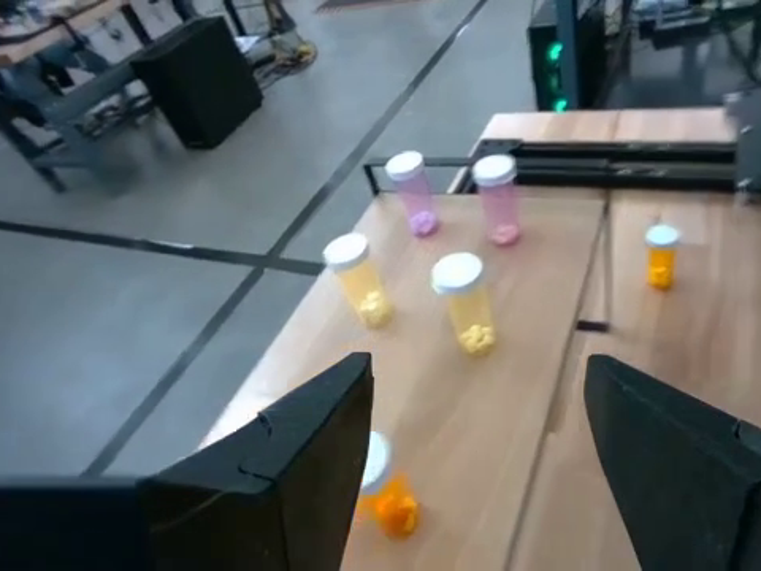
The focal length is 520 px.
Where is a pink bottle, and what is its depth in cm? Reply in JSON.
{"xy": [405, 167], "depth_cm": 36.2}
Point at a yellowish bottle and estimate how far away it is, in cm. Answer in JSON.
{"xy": [458, 270], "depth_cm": 27.0}
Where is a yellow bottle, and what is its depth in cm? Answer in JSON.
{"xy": [663, 235], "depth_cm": 45.2}
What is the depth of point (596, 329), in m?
0.472
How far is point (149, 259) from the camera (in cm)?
232.6
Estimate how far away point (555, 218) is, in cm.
37.4
